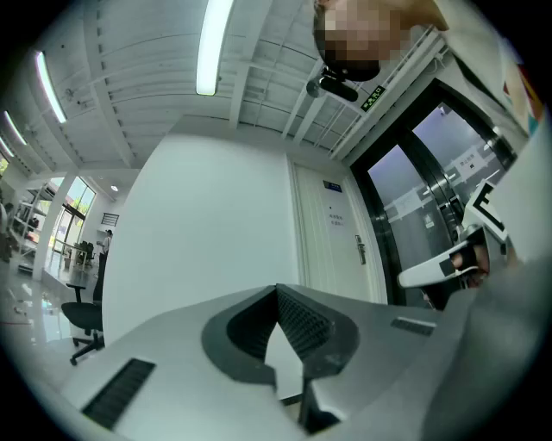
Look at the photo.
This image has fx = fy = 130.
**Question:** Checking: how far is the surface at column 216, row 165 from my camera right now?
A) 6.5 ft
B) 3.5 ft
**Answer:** B)

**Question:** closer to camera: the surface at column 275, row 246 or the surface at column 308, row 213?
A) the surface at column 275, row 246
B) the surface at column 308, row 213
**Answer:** A)

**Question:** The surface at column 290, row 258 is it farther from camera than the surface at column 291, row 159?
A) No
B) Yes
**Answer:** A)

